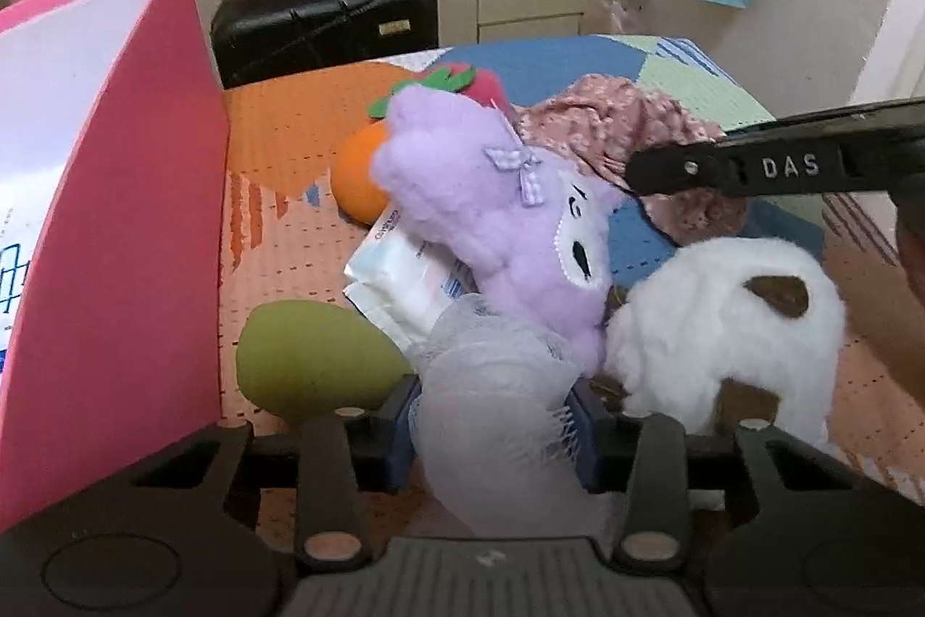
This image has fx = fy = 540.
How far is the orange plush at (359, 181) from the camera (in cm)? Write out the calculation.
Real size: about 3.8 cm
Opposite edges: (359, 130), (359, 221)
Size in pixels = 221 - 130 = 91 px
Distance from the camera = focal length * real size / size in pixels = 540 * 3.8 / 91 = 22.5 cm
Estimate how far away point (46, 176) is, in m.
0.24
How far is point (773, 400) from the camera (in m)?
0.12
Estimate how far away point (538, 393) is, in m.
0.13
